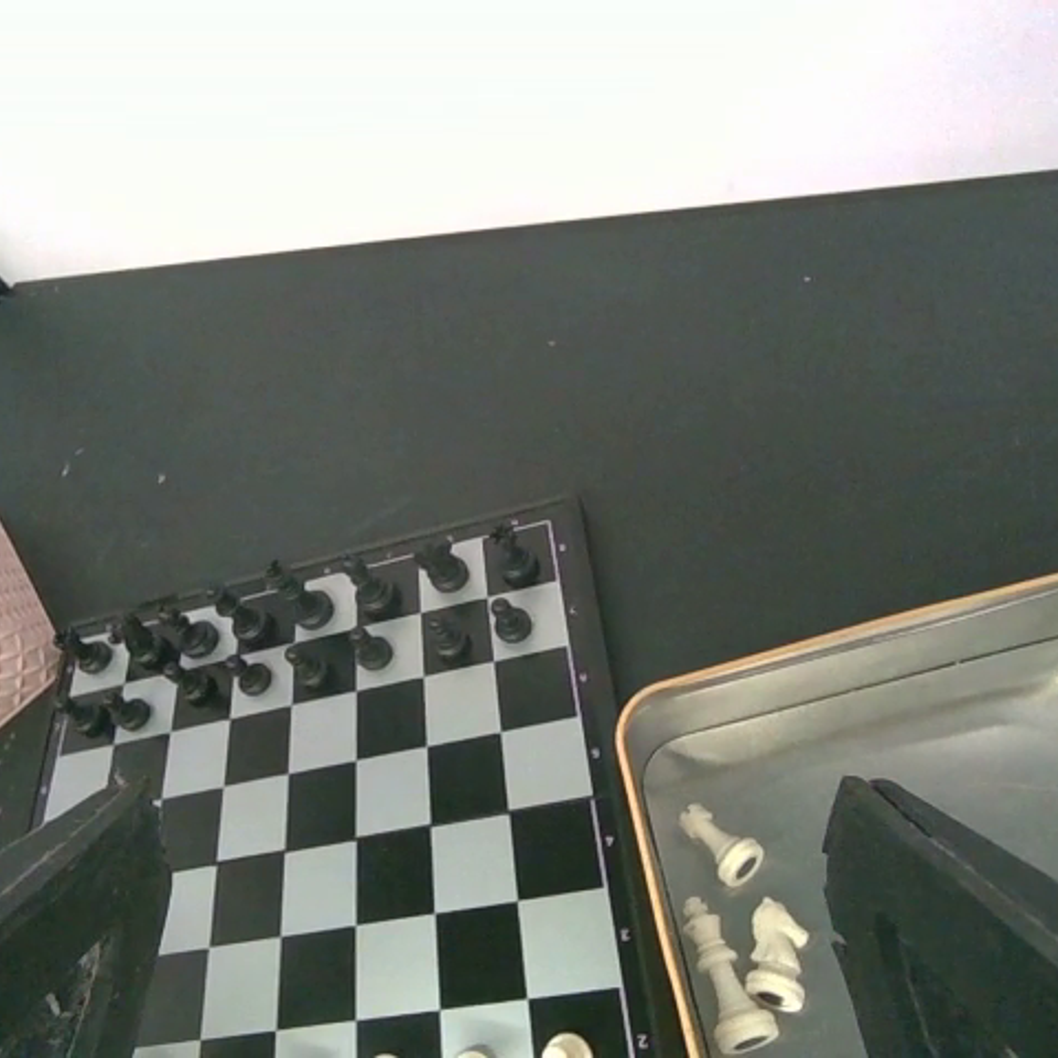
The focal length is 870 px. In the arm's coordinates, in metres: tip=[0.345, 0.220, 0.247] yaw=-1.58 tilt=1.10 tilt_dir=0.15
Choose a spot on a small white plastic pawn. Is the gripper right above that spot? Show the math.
Small white plastic pawn: at (779, 935)
Going straight down, the gripper lands at: (690, 1020)
Gap right in the image: about 0.027 m
Gap up in the image: about 0.028 m
Image right, in the arm's axes = (cos(yaw), sin(yaw)) = (cos(-1.58), sin(-1.58)) = (-0.009, -1.000)
Image up, in the arm's axes = (-sin(yaw), cos(yaw)) = (1.000, -0.009)
Move = gap right * image right + gap up * image up = 0.027 * (-0.009, -1.000) + 0.028 * (1.000, -0.009) = (0.028, -0.027) m
New position = tip + move = (0.345, 0.220) + (0.028, -0.027) = (0.373, 0.193) m
Length of the move = sqrt(0.028^2 + (-0.027)^2) = 0.039 m
Lined up (within 0.02 m)? 0.039 >= 0.02, so no
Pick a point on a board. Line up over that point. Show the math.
Board: at (393, 849)
Going straight down, the gripper lands at: (690, 1020)
Gap right in the image: about -0.108 m
Gap up in the image: about 0.066 m
Image right, in the arm's axes = (cos(yaw), sin(yaw)) = (cos(-1.58), sin(-1.58)) = (-0.009, -1.000)
Image up, in the arm's axes = (-sin(yaw), cos(yaw)) = (1.000, -0.009)
Move = gap right * image right + gap up * image up = -0.108 * (-0.009, -1.000) + 0.066 * (1.000, -0.009) = (0.067, 0.107) m
New position = tip + move = (0.345, 0.220) + (0.067, 0.107) = (0.412, 0.327) m
Length of the move = sqrt(0.067^2 + 0.107^2) = 0.126 m
Lined up before moving (within 0.02 m)? 0.126 >= 0.02, so no
